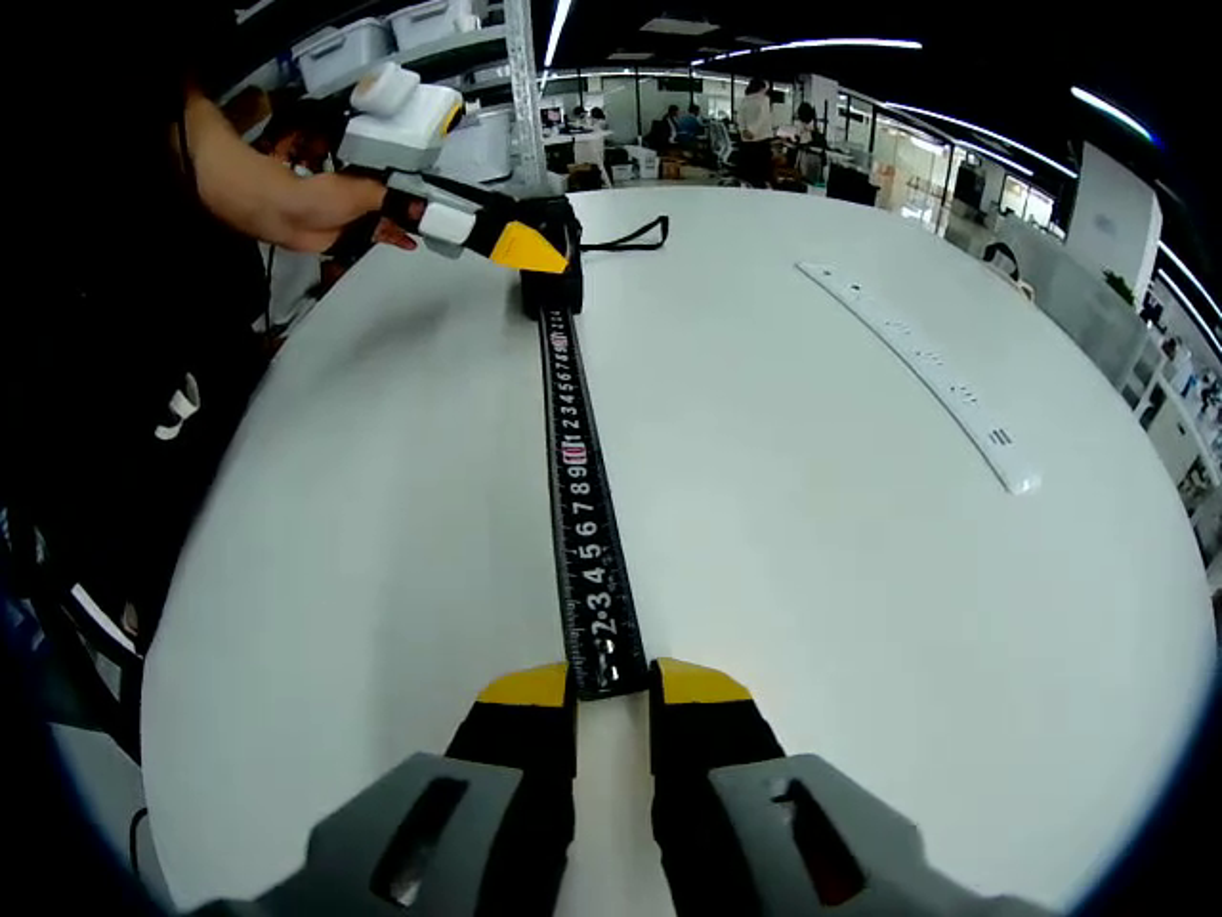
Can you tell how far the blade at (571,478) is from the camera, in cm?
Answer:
The blade at (571,478) sits about 16.7cm away.
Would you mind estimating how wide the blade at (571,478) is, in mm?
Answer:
It measures about 24mm.
